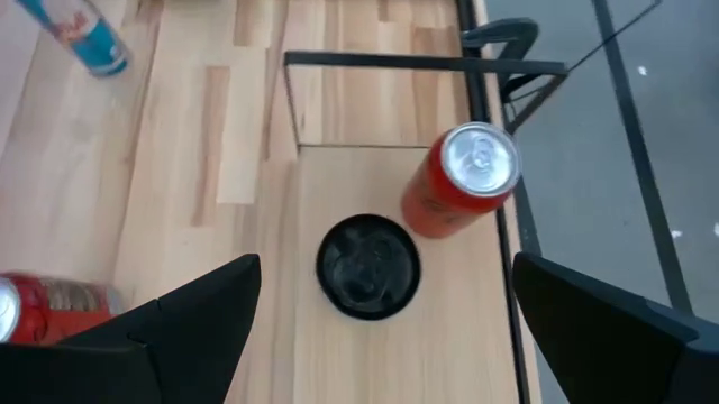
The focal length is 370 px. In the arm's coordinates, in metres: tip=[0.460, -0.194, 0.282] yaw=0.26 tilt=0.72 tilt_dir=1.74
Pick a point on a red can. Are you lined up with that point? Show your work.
Red can: at (461, 180)
Spot straight below the gripper: (348, 316)
Error right in the picture ≈ 0.068 m
Error up in the picture ≈ 0.079 m
Picture right, in the arm's axes = (cos(yaw), sin(yaw)) = (cos(0.26), sin(0.26)) = (0.966, 0.257)
Picture up, in the arm's axes = (-sin(yaw), cos(yaw)) = (-0.257, 0.966)
Move = error right * picture right + error up * picture up = 0.068 * (0.966, 0.257) + 0.079 * (-0.257, 0.966) = (0.045, 0.094) m
New position = tip + move = (0.460, -0.194) + (0.045, 0.094) = (0.505, -0.100) m
Distance to move = sqrt(0.045^2 + 0.094^2) = 0.104 m
Lined up (within 0.02 m)? 0.104 >= 0.02, so no
